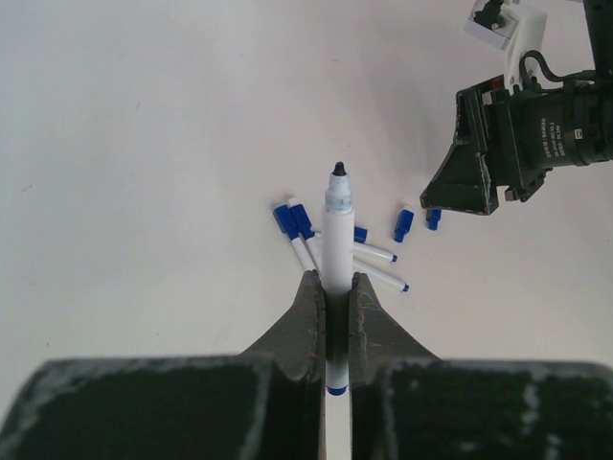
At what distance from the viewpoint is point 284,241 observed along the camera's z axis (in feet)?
1.250

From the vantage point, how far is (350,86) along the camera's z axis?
0.466 m

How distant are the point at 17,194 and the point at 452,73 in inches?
18.98

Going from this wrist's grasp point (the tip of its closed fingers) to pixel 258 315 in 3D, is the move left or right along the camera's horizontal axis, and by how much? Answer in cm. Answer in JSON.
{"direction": "left", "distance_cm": 5.2}

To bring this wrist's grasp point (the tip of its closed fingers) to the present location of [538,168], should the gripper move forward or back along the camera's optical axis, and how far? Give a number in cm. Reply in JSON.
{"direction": "forward", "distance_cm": 15.1}

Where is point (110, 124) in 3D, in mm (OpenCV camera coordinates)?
(-175, -95, 386)

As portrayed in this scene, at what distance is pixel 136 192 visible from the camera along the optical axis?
0.368m

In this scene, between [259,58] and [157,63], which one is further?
[259,58]

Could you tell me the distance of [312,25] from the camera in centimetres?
49.0

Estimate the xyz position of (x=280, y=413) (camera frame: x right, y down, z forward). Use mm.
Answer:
(-2, 18, 40)

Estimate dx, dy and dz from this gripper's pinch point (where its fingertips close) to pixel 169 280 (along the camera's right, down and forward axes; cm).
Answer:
(-12.4, 2.3, 19.8)

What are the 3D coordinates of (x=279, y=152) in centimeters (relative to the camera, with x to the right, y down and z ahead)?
(-2.6, -7.7, 41.4)

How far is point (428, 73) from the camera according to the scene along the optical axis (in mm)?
505

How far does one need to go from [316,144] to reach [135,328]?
0.238 metres

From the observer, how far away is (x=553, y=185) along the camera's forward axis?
484 mm

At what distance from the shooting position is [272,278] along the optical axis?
36.6 centimetres

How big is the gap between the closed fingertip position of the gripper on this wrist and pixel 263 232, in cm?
23.7

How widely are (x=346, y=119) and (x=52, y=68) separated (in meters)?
0.280

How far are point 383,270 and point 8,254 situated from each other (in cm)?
30.5

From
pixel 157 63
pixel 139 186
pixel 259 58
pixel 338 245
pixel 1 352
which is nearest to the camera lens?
pixel 338 245

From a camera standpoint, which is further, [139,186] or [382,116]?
[382,116]

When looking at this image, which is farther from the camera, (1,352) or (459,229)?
(459,229)

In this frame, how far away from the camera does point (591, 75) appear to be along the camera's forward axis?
10.18 inches

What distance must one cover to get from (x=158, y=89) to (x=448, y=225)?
322 millimetres

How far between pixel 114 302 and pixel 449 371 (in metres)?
0.342

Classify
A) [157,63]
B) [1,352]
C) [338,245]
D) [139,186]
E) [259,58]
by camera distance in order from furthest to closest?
[259,58], [157,63], [139,186], [1,352], [338,245]

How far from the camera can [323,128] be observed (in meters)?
0.437
